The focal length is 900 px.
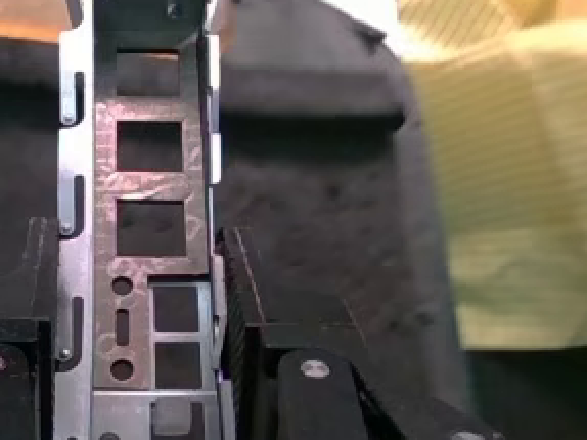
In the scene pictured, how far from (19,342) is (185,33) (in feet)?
0.26

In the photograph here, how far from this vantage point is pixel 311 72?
326 mm

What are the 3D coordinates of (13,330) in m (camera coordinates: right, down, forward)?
(-0.039, 0.015, 0.120)

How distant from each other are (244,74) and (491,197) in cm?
14.8

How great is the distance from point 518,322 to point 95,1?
294mm

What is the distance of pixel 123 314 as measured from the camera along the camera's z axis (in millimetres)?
149

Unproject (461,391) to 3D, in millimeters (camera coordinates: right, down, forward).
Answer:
(50, 54, 294)

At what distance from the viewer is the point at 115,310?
14.9 centimetres

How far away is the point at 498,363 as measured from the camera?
1.346ft

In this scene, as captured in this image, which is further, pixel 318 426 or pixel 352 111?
pixel 352 111

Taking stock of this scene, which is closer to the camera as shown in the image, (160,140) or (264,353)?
(264,353)

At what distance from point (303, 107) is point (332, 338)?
7.78 inches

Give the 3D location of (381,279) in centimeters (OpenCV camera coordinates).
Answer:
(2.7, 1.9, 30.3)

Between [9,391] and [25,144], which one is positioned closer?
[9,391]

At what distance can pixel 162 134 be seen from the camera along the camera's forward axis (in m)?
0.17

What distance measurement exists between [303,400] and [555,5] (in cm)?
43.4

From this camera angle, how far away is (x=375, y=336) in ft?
0.95

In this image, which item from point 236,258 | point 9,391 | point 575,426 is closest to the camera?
point 9,391

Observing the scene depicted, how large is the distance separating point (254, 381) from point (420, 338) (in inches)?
6.86

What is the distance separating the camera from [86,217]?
15.4 cm

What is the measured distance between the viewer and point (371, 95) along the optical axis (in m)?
0.33

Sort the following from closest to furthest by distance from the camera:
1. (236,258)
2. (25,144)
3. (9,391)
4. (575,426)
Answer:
(9,391) → (236,258) → (25,144) → (575,426)

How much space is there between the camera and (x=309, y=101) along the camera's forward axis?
12.61 inches
